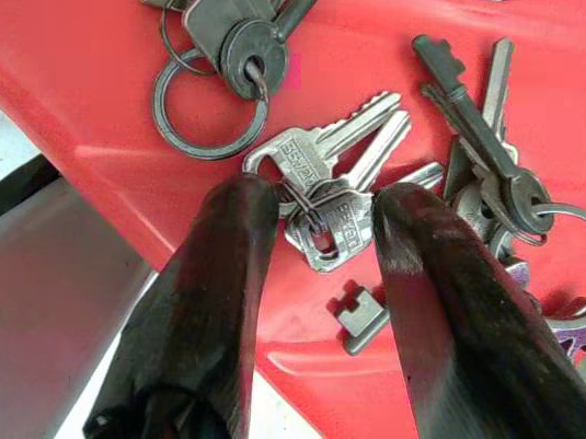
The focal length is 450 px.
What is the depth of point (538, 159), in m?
0.142
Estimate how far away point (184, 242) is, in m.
0.072
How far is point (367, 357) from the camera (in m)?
0.128
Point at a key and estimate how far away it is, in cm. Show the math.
Location: (521, 187)
Opposite edges: (418, 38), (546, 230)
Size in pixels = sqrt((546 - 418)^2 + (230 - 38)^2) = 231 px
Actual size ≈ 6.2 cm
Distance from the camera = focal length * actual size / size in pixels = 450 * 6.2 / 231 = 12.1 cm
